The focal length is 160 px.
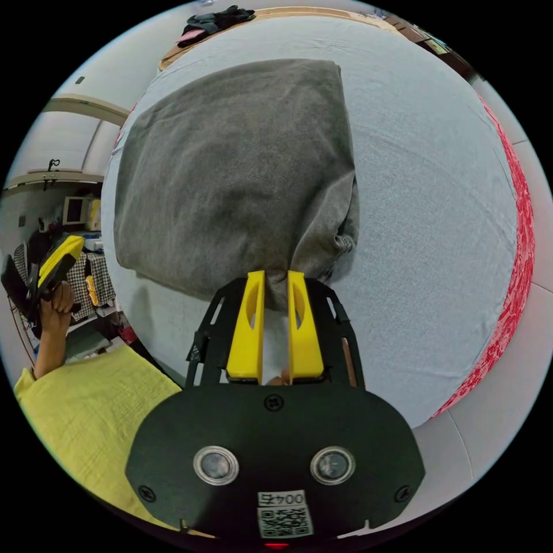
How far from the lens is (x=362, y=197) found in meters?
0.137

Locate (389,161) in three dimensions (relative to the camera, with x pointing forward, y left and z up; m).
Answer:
(0.119, -0.121, 0.129)

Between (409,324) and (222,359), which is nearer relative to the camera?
(222,359)

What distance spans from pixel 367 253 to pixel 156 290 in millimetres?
295

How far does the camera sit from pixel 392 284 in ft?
0.489

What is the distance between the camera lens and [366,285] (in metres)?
0.156

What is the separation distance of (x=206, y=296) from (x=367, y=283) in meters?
0.189

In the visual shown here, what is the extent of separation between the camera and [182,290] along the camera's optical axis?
19.9 cm

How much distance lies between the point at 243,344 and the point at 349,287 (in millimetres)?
131

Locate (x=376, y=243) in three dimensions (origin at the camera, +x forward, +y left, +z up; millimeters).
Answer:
(144, -102, 39)

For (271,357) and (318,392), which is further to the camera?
(271,357)

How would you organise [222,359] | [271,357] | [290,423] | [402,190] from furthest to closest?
[271,357], [402,190], [222,359], [290,423]

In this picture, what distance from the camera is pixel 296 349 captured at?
68mm

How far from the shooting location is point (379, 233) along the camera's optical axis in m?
0.141

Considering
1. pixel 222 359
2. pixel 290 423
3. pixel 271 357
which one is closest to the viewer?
pixel 290 423

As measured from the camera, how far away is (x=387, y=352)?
0.544ft

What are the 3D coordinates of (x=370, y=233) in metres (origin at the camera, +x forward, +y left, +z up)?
(0.143, -0.094, 0.049)

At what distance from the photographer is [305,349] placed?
68 mm

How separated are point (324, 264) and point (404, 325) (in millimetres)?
133

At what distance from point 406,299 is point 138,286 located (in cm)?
40.8

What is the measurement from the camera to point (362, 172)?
0.130 metres

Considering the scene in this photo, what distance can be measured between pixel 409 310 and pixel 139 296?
1.376 feet

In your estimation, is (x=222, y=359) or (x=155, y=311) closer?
(x=222, y=359)
